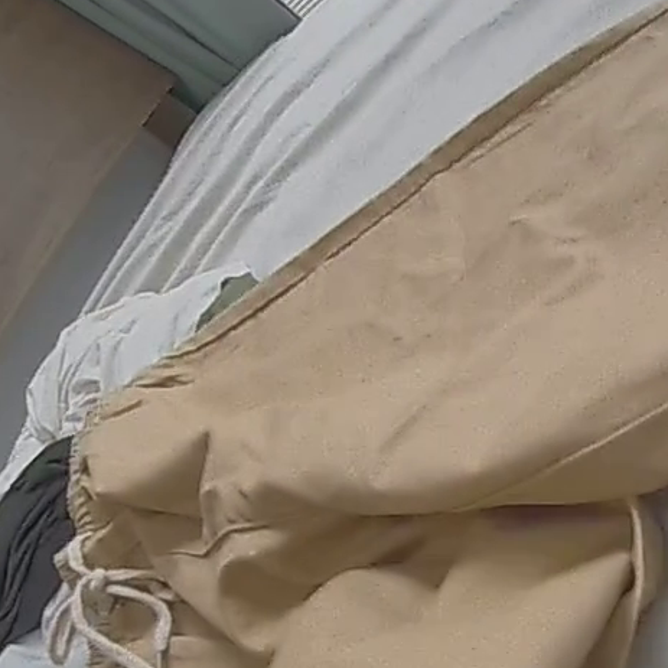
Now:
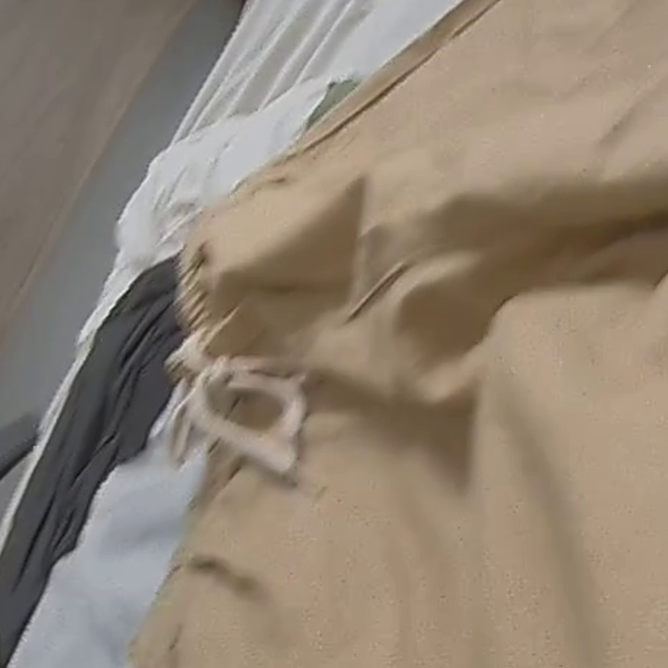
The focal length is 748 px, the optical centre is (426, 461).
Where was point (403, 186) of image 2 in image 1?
[237, 449]
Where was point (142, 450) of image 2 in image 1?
[33, 632]
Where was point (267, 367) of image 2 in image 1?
[141, 578]
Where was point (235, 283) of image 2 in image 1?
[111, 501]
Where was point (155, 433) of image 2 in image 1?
[43, 621]
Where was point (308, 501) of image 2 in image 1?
out of view
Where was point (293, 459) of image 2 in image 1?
out of view
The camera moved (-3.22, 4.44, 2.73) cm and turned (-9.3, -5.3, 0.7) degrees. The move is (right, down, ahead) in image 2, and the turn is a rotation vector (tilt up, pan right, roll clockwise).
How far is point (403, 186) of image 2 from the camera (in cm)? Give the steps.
Match in image 1: (237, 449)
Lens distortion: too large to triangulate
Estimated depth ≈ 22.2 cm
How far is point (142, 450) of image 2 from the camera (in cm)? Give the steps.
Match in image 1: (33, 632)
Lens distortion: too large to triangulate
Estimated depth ≈ 45.3 cm
